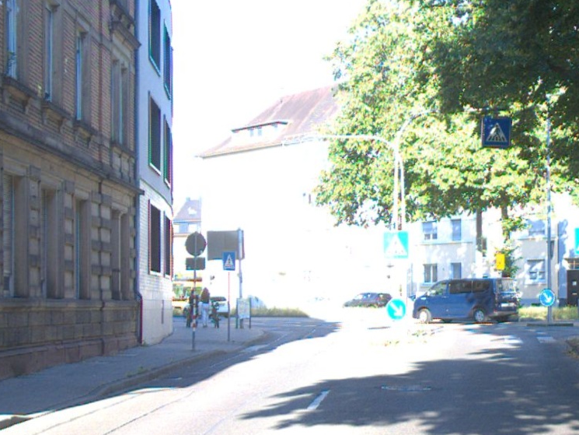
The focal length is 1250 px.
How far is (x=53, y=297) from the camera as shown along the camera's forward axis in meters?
26.9

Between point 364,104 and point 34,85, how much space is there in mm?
42242

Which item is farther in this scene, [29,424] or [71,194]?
[71,194]

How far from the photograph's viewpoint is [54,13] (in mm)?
27307

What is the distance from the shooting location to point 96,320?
30.1m

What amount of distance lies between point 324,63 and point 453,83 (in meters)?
40.8

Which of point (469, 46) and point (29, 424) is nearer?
point (29, 424)

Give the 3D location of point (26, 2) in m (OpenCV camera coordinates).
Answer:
(-4.92, -3.86, 24.74)

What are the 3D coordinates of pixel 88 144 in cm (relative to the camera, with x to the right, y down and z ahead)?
(-457, -158, 2967)

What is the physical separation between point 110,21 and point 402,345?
1071 cm

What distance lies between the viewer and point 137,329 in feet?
114

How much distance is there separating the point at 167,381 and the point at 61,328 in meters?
4.33

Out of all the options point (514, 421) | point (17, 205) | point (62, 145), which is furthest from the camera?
point (62, 145)

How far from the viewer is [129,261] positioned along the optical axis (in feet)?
112

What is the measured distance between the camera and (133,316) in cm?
3453

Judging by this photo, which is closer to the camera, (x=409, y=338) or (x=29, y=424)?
(x=29, y=424)

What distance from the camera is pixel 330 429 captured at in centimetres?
1349

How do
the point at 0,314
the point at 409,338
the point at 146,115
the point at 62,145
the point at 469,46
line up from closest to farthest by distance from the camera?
the point at 0,314 < the point at 62,145 < the point at 469,46 < the point at 409,338 < the point at 146,115

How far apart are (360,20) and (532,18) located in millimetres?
44258

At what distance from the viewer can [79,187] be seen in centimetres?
2878

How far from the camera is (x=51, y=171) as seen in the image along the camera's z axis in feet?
87.0

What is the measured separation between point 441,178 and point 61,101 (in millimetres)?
34198

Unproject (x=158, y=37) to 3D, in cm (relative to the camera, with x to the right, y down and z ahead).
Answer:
(-411, -540, 4080)
